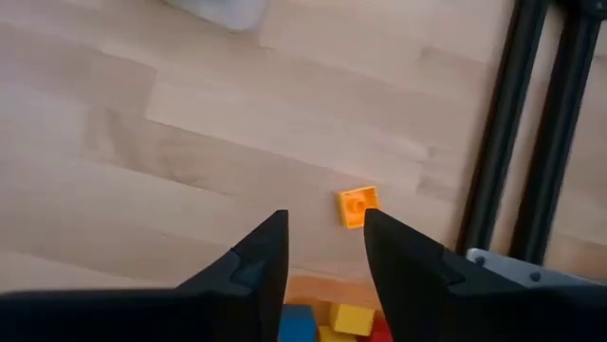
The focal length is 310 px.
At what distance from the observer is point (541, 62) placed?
0.995ft

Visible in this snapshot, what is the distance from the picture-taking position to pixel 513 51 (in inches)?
11.58

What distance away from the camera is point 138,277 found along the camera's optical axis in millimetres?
277

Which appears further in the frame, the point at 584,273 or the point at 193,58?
the point at 584,273

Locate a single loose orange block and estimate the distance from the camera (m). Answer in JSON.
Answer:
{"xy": [358, 205], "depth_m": 0.278}

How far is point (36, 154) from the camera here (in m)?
0.271

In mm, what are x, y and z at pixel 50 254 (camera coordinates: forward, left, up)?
(271, 226, -73)

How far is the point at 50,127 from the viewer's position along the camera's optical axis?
0.272 m

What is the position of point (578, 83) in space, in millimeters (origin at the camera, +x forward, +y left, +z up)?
(295, -265, 86)

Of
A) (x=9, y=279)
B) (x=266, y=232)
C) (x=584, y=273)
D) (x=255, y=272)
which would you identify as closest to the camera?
(x=255, y=272)

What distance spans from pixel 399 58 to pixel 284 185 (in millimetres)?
166

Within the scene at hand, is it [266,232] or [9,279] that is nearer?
[266,232]

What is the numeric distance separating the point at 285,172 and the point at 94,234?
180mm

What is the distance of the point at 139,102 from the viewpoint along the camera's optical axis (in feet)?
0.912

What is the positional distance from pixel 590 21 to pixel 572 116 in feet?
0.305

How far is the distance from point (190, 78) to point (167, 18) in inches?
2.30

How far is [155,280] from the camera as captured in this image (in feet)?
0.911

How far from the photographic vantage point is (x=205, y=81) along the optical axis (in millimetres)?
283
